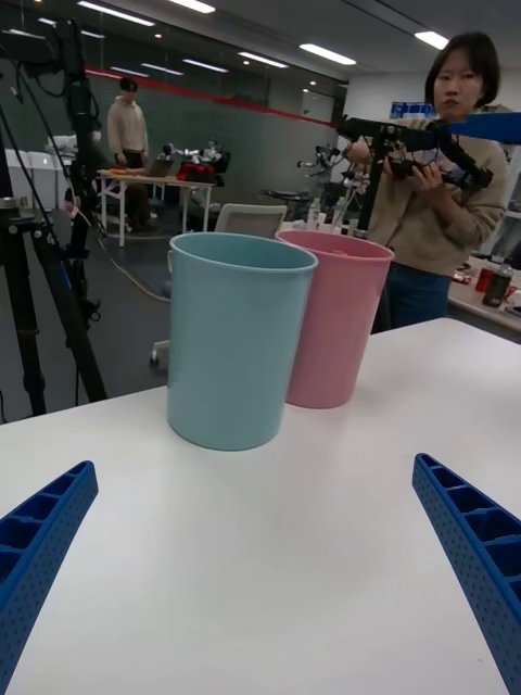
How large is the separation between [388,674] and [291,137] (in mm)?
6198

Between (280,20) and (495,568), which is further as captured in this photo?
(280,20)

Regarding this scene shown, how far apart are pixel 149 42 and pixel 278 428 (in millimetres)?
5753

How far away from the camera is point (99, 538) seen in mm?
343

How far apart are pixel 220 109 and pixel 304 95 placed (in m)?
1.17

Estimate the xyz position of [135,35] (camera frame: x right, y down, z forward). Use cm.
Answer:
(-138.5, -351.8, 472.5)

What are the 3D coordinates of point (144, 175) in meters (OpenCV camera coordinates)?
(-1.102, -1.686, 4.105)

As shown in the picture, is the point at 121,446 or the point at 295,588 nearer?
the point at 295,588

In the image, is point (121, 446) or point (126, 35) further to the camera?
point (126, 35)

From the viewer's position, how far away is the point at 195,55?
5011 mm

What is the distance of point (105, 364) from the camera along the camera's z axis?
7.398 feet

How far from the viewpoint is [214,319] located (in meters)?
0.40

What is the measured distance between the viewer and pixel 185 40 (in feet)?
16.02

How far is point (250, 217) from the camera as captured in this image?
1.64 m

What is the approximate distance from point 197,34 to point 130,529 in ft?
19.31

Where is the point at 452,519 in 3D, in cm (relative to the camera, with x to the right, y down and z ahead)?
(5.7, 5.0, 12.4)

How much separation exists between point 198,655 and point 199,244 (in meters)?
0.38

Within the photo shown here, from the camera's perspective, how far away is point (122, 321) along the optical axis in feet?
9.07

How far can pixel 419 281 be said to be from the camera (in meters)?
1.42

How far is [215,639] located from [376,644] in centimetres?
11.5

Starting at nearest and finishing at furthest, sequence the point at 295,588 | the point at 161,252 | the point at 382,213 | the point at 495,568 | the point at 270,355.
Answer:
the point at 495,568 < the point at 295,588 < the point at 270,355 < the point at 382,213 < the point at 161,252

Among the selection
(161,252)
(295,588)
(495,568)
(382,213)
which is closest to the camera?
(495,568)

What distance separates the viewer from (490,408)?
0.66 meters
